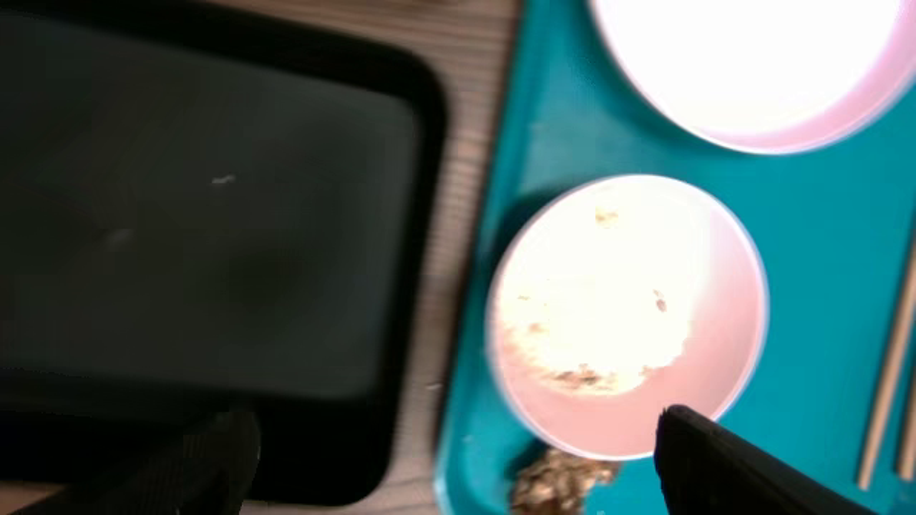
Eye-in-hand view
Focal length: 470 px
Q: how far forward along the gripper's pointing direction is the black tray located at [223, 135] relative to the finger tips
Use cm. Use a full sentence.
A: To be level with the black tray, the gripper must still advance 13.4 centimetres.
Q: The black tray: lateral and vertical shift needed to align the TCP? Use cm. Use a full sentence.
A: Aligning the claw with the black tray in the tool frame takes 10.2 centimetres left and 3.2 centimetres up.
